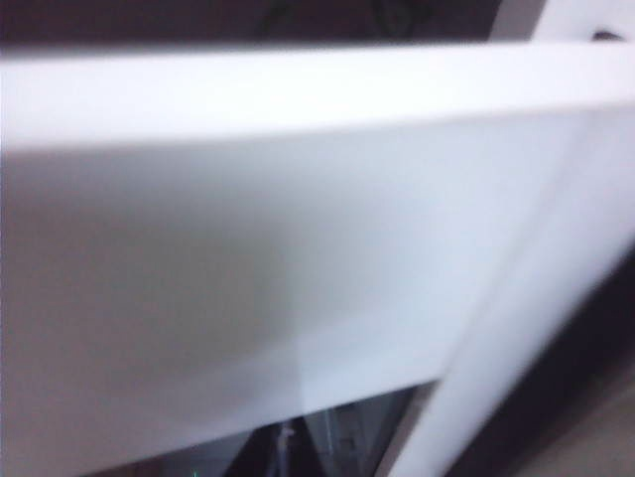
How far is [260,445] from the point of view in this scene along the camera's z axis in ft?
0.268

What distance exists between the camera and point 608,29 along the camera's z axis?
0.165 m

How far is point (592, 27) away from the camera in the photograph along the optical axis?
16.1 centimetres
